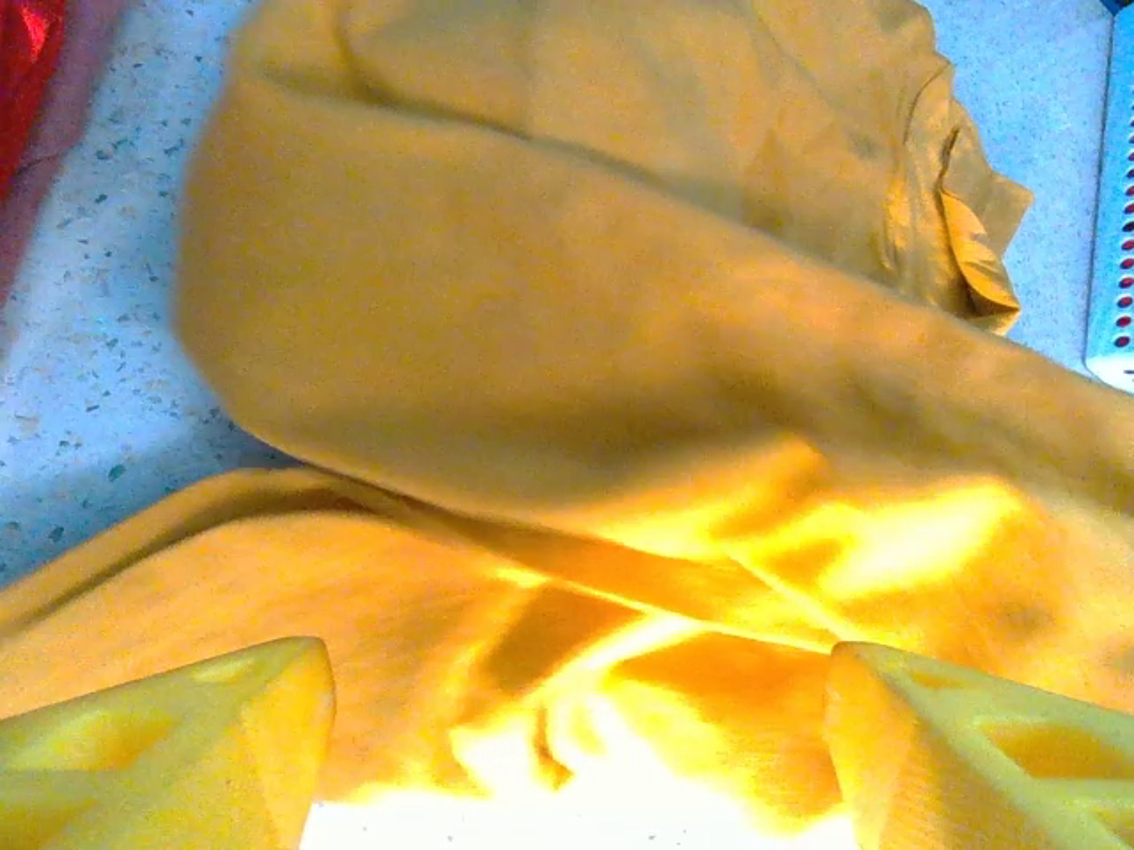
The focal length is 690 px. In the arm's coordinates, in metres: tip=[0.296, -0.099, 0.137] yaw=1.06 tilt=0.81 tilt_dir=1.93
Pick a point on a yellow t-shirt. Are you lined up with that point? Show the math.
Yellow t-shirt: at (585, 319)
Where the gripper would land if lowered vertically: (358, 594)
Offset right in the picture ≈ 0.035 m
Offset up in the picture ≈ 0.066 m
Picture right, in the arm's axes = (cos(yaw), sin(yaw)) = (cos(1.06), sin(1.06)) = (0.489, 0.872)
Picture up, in the arm's axes = (-sin(yaw), cos(yaw)) = (-0.872, 0.489)
Move = offset right * picture right + offset up * picture up = 0.035 * (0.489, 0.872) + 0.066 * (-0.872, 0.489) = (-0.040, 0.063) m
New position = tip + move = (0.296, -0.099) + (-0.040, 0.063) = (0.256, -0.036) m
Length of the move = sqrt((-0.040)^2 + 0.063^2) = 0.075 m
Lined up (within 0.02 m)? 0.075 >= 0.02, so no
